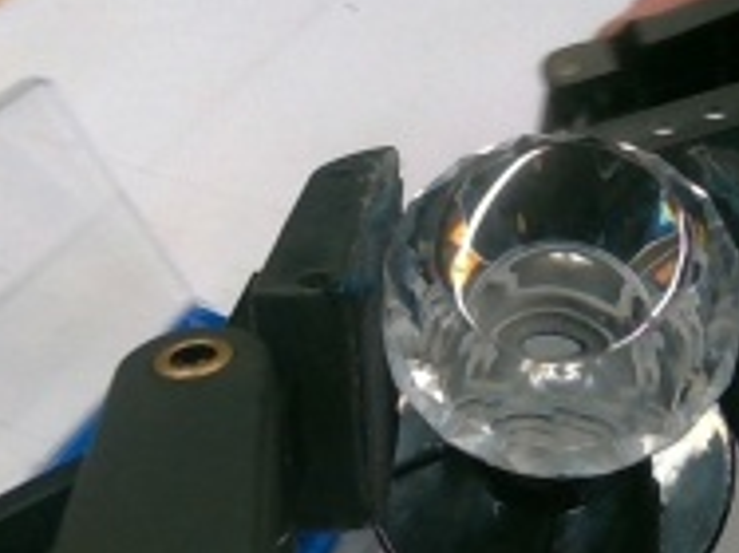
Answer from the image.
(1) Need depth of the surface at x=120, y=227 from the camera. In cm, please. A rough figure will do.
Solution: 27 cm
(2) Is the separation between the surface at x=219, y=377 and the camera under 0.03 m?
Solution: No
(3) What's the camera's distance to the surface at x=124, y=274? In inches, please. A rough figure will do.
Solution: 11 in
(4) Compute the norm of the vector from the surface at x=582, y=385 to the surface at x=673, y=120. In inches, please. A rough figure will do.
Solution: 3 in
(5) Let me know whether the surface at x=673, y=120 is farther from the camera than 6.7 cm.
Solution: Yes
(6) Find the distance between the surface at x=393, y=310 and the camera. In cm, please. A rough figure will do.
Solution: 9 cm
